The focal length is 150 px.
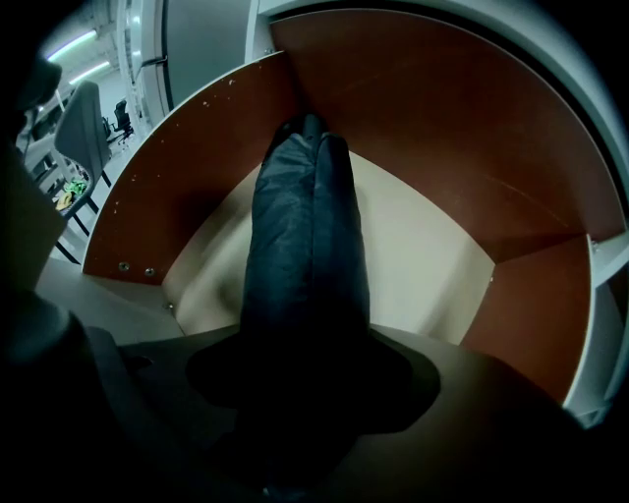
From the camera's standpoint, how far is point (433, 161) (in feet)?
0.291

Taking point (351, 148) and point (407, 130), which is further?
point (351, 148)

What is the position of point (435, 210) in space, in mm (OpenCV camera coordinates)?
(119, -38, 118)

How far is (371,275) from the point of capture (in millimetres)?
116

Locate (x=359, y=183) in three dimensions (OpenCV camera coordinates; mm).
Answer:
(45, -66, 137)

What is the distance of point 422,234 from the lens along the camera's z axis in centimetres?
11.6

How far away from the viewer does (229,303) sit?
0.396 feet

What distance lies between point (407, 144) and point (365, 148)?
46 millimetres

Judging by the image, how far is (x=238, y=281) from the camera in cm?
12.5

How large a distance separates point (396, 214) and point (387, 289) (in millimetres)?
67

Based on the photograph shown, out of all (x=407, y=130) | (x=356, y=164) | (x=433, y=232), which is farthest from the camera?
(x=356, y=164)

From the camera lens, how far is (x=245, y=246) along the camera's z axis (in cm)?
13.4

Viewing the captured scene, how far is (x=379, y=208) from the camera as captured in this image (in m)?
0.127

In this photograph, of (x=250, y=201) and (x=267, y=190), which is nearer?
(x=267, y=190)

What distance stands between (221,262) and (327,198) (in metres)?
0.116

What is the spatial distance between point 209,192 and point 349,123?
6.20 inches

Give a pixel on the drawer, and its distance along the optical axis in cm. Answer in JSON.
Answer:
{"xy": [413, 127], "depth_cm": 7.9}

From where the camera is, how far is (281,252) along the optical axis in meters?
0.084

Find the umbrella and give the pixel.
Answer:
(300,256)
